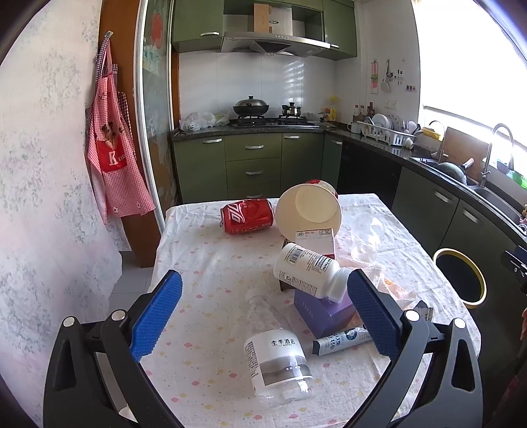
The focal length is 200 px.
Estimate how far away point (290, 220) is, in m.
0.408
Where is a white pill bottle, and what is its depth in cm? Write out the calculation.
Location: (308, 271)
Edge pixels: (305, 292), (320, 254)
Apparent span = √((320 − 305)² + (292 − 254)²) = 41 px
Actual span ≈ 4.5 cm
Distance = focal length × actual span ÷ apparent span = 200 × 4.5 ÷ 41 = 22.0 cm
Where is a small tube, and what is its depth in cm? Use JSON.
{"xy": [345, 339], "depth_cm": 21.0}
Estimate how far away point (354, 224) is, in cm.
48.7
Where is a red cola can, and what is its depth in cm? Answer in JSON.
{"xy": [251, 214], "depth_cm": 44.3}
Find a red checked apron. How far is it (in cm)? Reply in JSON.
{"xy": [119, 189], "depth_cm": 85.4}
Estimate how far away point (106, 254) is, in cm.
82.2
